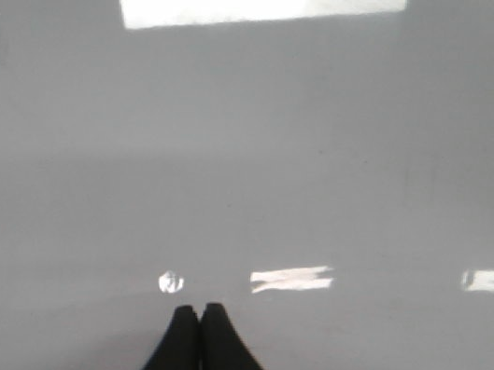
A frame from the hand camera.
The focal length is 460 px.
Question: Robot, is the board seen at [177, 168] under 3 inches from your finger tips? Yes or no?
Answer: Yes

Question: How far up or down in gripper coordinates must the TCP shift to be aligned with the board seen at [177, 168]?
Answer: Up: 1.3 inches

